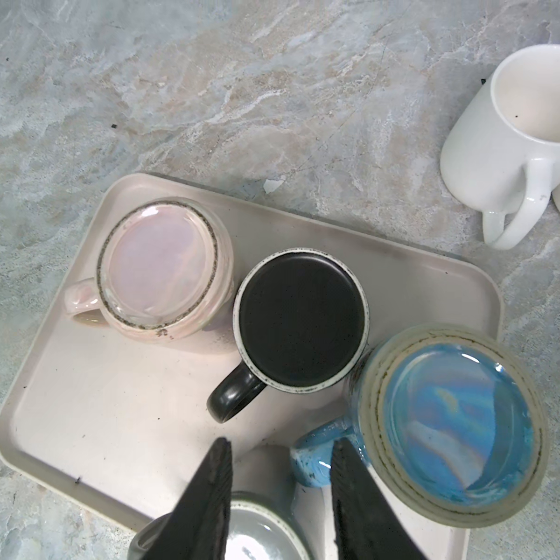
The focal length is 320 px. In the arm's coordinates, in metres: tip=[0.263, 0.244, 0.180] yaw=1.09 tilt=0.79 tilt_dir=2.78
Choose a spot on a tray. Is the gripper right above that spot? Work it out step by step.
Tray: pixel (109, 388)
Where the gripper would land: (301, 413)
Gap right in the image ≈ -0.168 m
Gap up in the image ≈ 0.016 m
Image right, in the arm's axes = (cos(yaw), sin(yaw)) = (cos(1.09), sin(1.09)) = (0.462, 0.887)
Image up, in the arm's axes = (-sin(yaw), cos(yaw)) = (-0.887, 0.462)
Move = gap right × image right + gap up × image up = -0.168 × (0.462, 0.887) + 0.016 × (-0.887, 0.462) = (-0.092, -0.142) m
Goal = tip + move = (0.263, 0.244) + (-0.092, -0.142) = (0.171, 0.102) m
Distance to move = √((-0.092)² + (-0.142)²) = 0.169 m
Lined up (within 0.02 m)? 0.169 ≥ 0.02, so no
